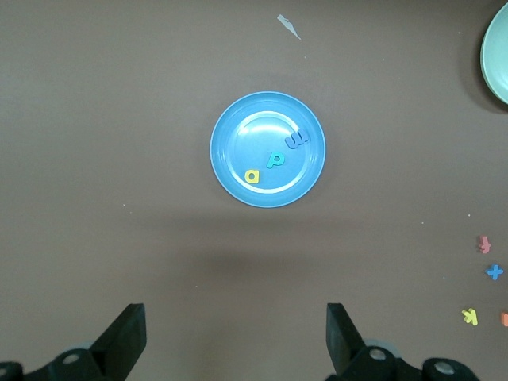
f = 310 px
Q1. Quick check: the blue plate seen at x=267, y=143 wider than 30 cm? Reply YES or NO.
A1. NO

Q2. Taking depth into account, what's the distance between the blue cross seen at x=494, y=271 and the blue plate seen at x=267, y=143?
A2. About 50.3 cm

Q3. camera to the blue plate seen at x=267, y=143 distance pls
A3. About 54.2 cm

